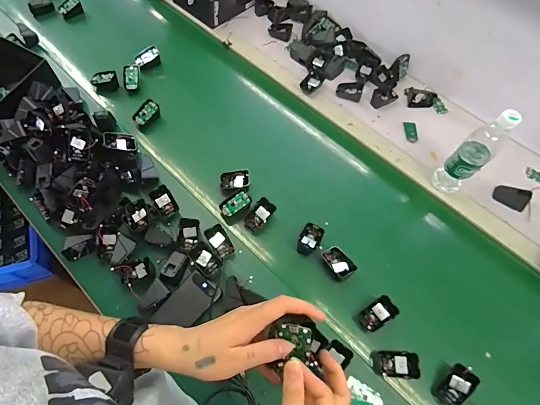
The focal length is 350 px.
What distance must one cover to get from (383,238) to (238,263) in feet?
1.17

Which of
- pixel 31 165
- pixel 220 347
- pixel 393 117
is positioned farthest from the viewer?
pixel 393 117

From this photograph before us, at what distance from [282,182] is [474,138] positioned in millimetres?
426

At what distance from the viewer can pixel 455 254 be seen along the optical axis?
814 millimetres

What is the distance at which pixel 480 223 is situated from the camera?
0.83m

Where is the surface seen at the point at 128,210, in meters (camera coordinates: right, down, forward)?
(-0.296, 0.016, 0.705)

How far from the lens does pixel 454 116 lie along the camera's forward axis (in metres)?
0.98

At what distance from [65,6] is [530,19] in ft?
4.13

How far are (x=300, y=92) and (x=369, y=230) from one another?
1.324 ft

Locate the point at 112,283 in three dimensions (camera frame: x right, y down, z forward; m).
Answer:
(-0.316, 0.162, 0.672)

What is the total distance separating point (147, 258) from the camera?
26.70 inches

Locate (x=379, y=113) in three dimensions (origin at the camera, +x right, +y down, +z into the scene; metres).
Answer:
(0.283, -0.236, 0.957)

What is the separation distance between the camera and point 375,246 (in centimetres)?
84.6

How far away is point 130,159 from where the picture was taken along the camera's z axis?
0.77 meters

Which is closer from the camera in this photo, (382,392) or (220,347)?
(220,347)

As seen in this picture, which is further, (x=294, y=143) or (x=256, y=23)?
(x=256, y=23)

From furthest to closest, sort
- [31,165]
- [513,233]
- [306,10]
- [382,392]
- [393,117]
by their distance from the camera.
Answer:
[306,10] → [393,117] → [513,233] → [31,165] → [382,392]

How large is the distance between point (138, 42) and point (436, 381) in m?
1.19

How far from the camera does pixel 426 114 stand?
38.33 inches

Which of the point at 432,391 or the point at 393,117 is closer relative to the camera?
the point at 432,391

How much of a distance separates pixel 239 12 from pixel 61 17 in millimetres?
563

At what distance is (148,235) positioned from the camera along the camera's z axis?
707mm

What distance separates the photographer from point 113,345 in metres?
0.35
